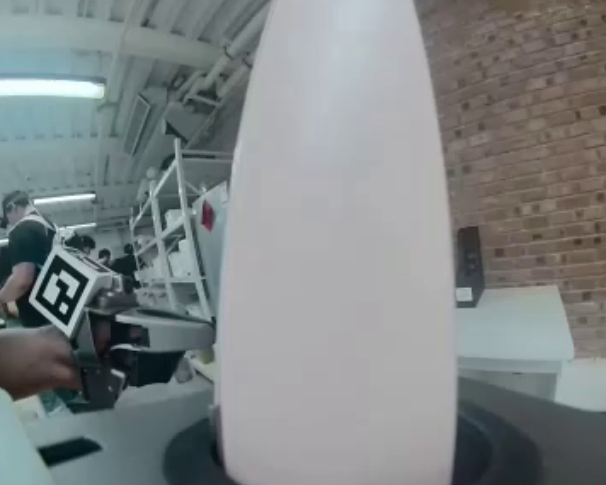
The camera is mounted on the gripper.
depth reading for the point at <530, 148>: 780 millimetres
farther item, the point at <143, 351> vs the point at <480, 77>: the point at <480, 77>
the point at <245, 342> vs the point at <162, 121> farther: the point at <162, 121>
deeper of the point at <361, 220> and the point at <530, 230>: the point at <530, 230>
